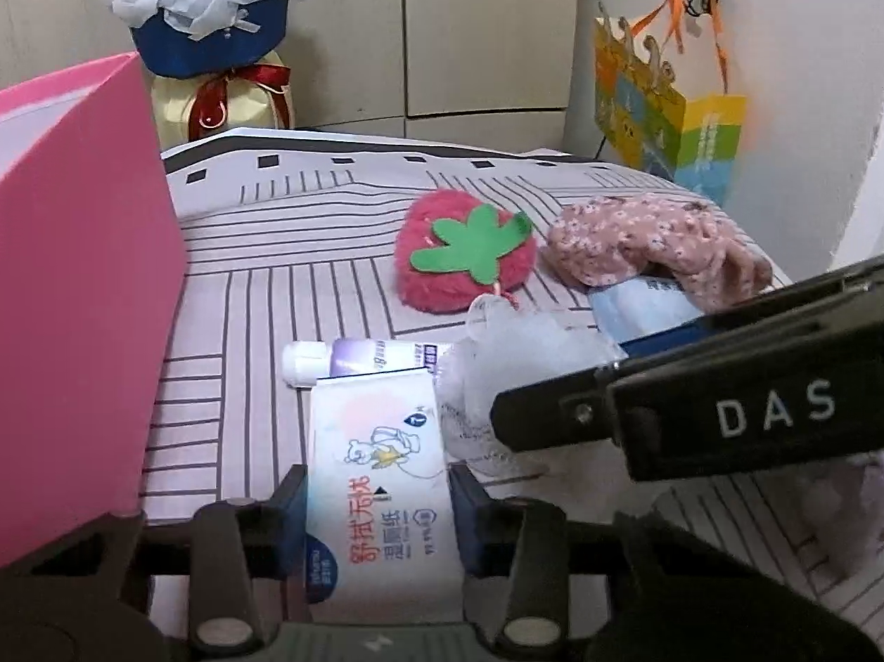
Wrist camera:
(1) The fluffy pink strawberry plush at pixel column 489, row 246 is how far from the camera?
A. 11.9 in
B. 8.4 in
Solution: B. 8.4 in
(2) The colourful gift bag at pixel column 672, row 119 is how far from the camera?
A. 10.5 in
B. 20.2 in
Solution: B. 20.2 in
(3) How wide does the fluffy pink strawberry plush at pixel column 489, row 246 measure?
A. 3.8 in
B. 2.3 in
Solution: B. 2.3 in
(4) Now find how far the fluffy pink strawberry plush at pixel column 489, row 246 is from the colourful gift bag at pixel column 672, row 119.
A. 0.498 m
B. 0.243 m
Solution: A. 0.498 m
